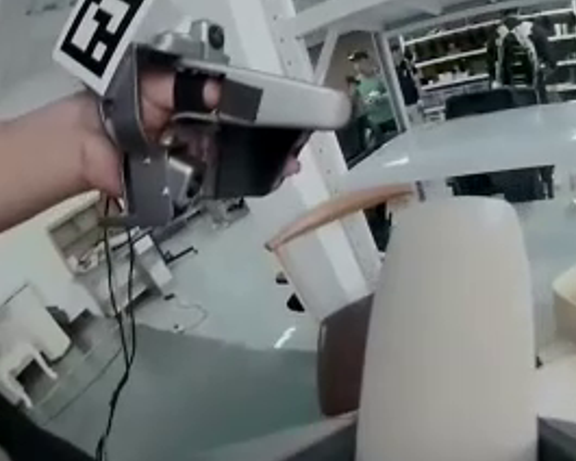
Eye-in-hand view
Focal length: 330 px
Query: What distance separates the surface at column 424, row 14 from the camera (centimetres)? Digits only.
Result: 102.0
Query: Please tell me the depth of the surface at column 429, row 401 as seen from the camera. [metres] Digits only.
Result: 0.077
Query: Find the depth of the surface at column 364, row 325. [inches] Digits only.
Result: 30.6
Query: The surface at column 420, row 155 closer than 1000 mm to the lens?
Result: Yes.
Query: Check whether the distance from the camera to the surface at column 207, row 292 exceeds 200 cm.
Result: Yes.
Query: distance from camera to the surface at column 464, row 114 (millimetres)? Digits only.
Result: 1139
